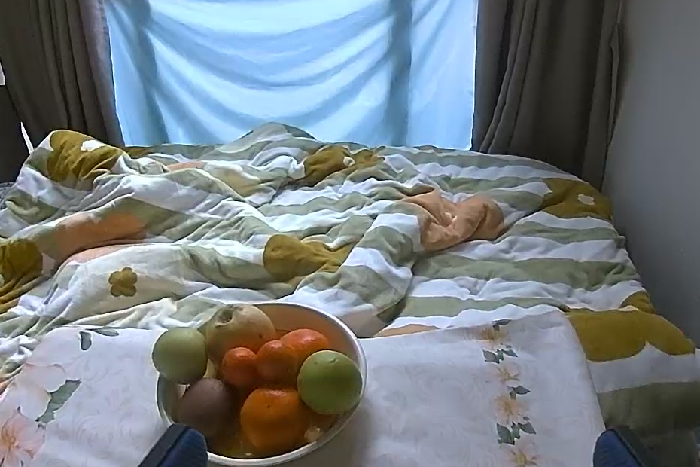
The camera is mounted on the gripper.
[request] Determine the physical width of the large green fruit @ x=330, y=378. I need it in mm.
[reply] around 52 millimetres
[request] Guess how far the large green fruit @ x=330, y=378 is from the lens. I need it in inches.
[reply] around 14.4 inches
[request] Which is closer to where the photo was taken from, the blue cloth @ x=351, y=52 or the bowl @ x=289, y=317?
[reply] the bowl
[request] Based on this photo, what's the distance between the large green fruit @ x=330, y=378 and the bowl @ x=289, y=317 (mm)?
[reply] around 145 millimetres
